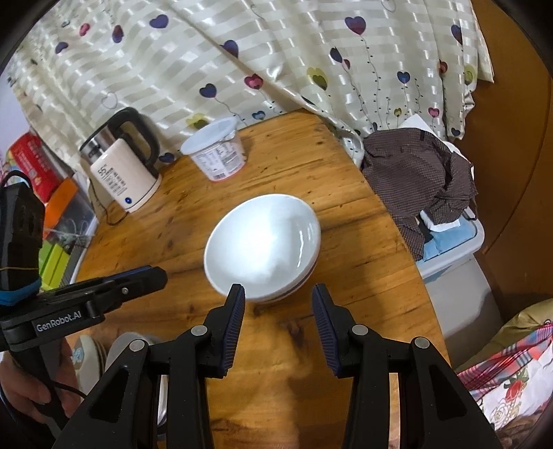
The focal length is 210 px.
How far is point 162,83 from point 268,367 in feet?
2.165

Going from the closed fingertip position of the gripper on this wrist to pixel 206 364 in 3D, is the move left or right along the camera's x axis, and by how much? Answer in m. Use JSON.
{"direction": "left", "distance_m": 0.026}

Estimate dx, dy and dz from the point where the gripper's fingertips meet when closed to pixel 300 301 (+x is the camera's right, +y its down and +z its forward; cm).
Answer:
(2.3, 3.0, 7.6)

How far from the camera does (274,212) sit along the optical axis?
0.707 ft

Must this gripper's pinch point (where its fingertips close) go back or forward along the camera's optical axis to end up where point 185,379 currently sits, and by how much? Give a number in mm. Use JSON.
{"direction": "back", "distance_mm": 79}

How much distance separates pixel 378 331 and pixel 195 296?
0.704 ft

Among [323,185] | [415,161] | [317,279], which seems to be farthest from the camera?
[415,161]

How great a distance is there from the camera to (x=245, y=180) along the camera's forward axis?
361 millimetres

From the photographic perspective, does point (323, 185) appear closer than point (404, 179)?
Yes

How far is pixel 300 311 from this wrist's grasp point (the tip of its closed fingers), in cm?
8.2

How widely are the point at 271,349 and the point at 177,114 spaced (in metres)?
0.592

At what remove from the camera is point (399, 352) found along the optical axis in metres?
0.065

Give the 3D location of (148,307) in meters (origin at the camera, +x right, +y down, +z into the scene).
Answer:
(-0.192, 0.109, 0.264)

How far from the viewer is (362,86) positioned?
0.492m

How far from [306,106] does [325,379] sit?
50.8 centimetres

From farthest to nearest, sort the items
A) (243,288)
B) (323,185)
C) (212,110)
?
(212,110) > (323,185) > (243,288)

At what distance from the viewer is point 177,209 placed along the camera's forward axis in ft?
1.271

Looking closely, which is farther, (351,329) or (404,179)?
(404,179)

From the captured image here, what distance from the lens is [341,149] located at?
32.9cm

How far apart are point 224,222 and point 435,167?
0.527m

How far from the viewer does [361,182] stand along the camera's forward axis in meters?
0.271

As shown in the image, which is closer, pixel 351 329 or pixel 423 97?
pixel 351 329

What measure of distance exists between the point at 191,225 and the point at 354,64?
2.003 ft

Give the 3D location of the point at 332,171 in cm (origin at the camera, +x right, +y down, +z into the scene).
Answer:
(8.5, -9.4, 30.2)

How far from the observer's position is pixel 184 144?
0.356 m

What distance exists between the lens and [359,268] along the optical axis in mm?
202

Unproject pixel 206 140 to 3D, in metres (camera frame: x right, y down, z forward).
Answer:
(-0.116, -0.158, 0.317)
